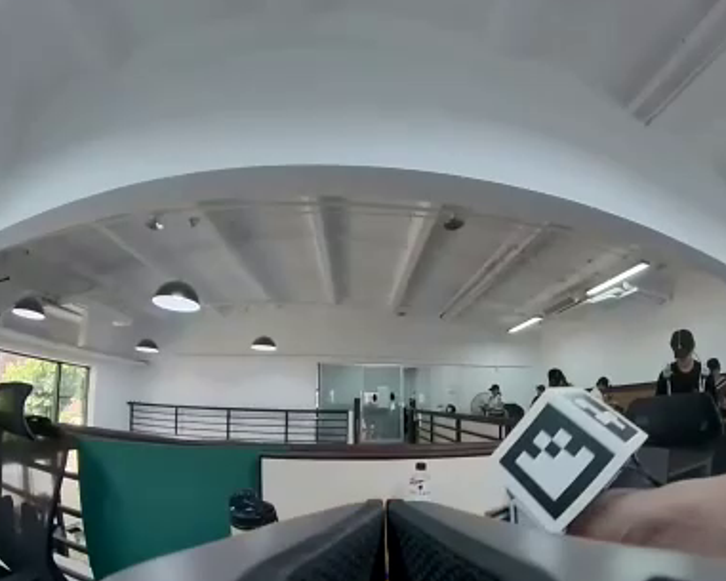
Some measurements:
1. Looking at this photo, what's the depth of the point at 284,416, in m? Tell me briefly.
Close to 5.29 meters.
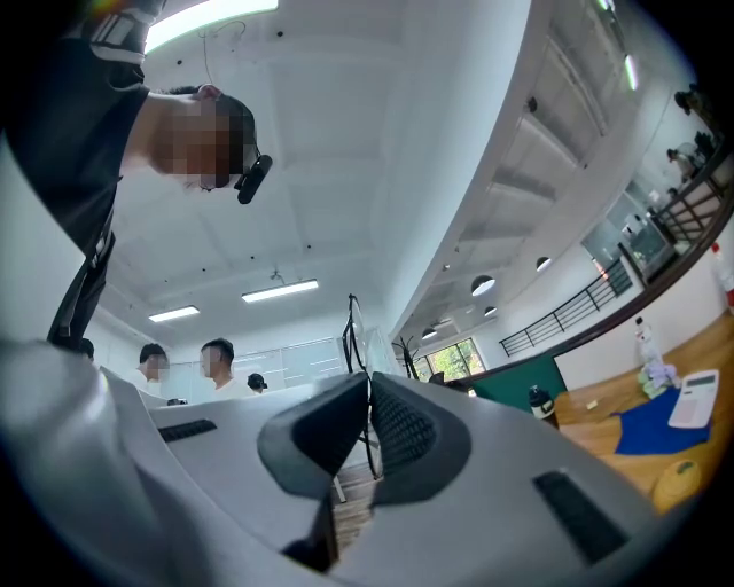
2. Looking at this photo, what's the depth of the point at 284,218, in m? Tell me briefly.
Close to 2.41 meters.
